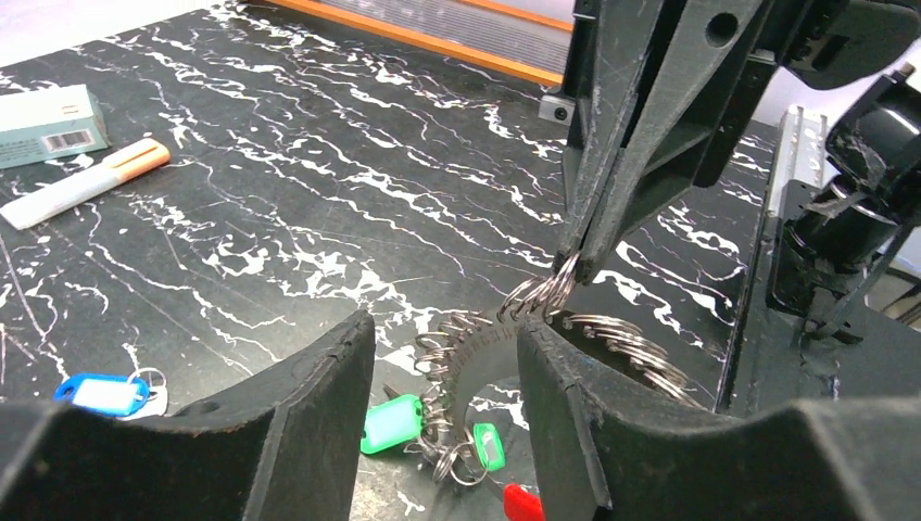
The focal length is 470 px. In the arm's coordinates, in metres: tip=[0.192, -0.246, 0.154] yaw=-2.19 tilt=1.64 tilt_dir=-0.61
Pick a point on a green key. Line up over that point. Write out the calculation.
Green key: at (394, 418)
Where the gripper would land: (413, 477)
Error right in the picture ≈ -0.013 m
Error up in the picture ≈ 0.024 m
Picture right, in the arm's axes = (cos(yaw), sin(yaw)) = (cos(-2.19), sin(-2.19)) = (-0.580, -0.814)
Picture up, in the arm's axes = (-sin(yaw), cos(yaw)) = (0.814, -0.580)
Move = error right × picture right + error up × picture up = -0.013 × (-0.580, -0.814) + 0.024 × (0.814, -0.580) = (0.027, -0.003) m
Goal = tip + move = (0.192, -0.246) + (0.027, -0.003) = (0.219, -0.249) m
Length of the move = √(0.027² + (-0.003)²) = 0.027 m
Already lined up (within 0.02 m)? 0.027 ≥ 0.02, so no
